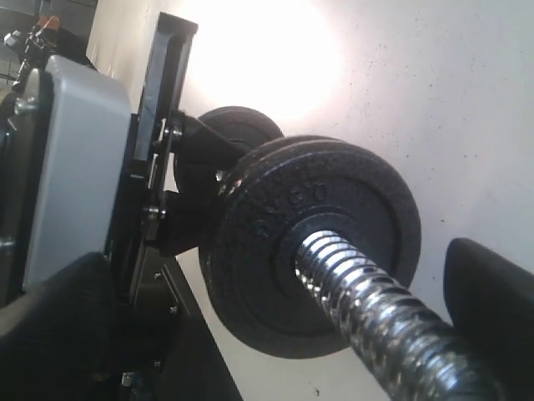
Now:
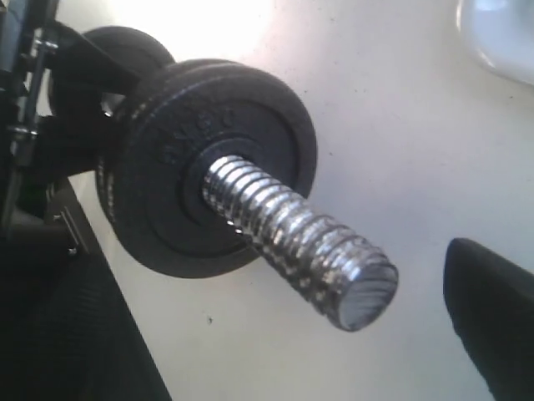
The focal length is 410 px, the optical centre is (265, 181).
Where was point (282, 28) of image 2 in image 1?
[376, 95]
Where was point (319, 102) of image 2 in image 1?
[424, 167]
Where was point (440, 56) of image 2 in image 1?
out of view
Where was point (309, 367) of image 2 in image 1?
out of view
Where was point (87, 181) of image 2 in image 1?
hidden
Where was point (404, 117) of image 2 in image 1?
[527, 183]
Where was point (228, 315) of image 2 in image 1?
[337, 389]
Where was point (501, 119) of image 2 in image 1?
out of view
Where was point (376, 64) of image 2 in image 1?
[487, 128]
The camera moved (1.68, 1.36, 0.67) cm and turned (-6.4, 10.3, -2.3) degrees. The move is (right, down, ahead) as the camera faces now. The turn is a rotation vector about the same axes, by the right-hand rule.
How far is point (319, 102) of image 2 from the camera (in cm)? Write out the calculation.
In image 1: (424, 167)
Lens distortion: small
Without the rotation = (424, 167) rotated by (6.4, -10.3, 2.3) degrees = (346, 127)
Disparity in x = 346 - 319 = 27 px
Pixels from centre = 346 - 265 = 81 px
Depth = (focal length * move right - pixels from centre * move ahead) / disparity = (410 * 1.68 - 81 * 0.67) / 27 = (688.8 - 54.27) / 27 = 634.53 / 27 = 23.5 cm
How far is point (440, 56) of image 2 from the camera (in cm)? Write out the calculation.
In image 1: out of view, so can't triangulate
Depth ~ 19.0 cm
